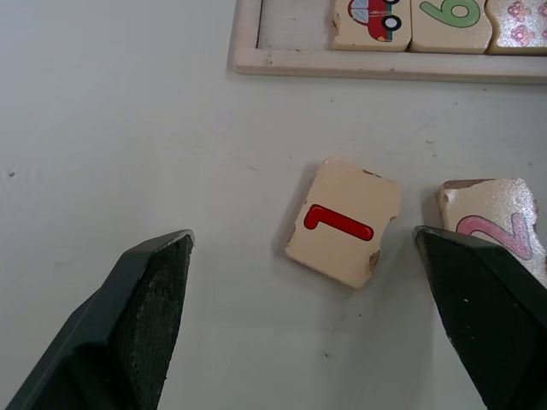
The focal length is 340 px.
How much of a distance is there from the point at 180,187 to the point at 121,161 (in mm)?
24

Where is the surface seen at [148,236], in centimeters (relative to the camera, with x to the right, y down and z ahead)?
(-4.0, 1.0, 10.8)

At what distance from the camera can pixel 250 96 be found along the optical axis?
0.397 ft

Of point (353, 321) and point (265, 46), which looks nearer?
point (353, 321)

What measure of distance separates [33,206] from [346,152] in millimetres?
108

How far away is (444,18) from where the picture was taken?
0.396 ft

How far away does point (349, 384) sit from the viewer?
9.2 cm

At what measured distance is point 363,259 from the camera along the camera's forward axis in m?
0.100

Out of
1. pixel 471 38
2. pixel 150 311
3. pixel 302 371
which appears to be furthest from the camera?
pixel 471 38

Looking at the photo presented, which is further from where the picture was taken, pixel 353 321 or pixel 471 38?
pixel 471 38

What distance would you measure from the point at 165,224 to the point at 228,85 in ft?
0.180

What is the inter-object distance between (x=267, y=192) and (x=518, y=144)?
8.5 cm

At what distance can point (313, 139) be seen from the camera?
0.115 meters

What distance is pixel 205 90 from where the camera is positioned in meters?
0.123

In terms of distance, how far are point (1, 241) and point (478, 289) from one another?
140 millimetres

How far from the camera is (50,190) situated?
0.376ft

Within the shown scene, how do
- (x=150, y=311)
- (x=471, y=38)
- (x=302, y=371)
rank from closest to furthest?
(x=150, y=311) < (x=302, y=371) < (x=471, y=38)

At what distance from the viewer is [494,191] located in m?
0.103

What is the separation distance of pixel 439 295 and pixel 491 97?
7.4 centimetres

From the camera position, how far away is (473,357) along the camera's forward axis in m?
0.074

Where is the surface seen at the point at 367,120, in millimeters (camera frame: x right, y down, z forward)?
(33, -29, 116)

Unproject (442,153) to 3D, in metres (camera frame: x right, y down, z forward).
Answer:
(0.056, -0.017, 0.111)

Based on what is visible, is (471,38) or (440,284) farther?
(471,38)
